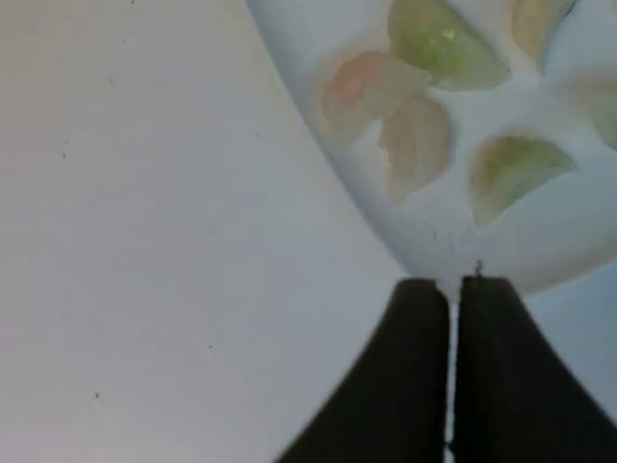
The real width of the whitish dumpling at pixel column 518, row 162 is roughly 38 millimeters.
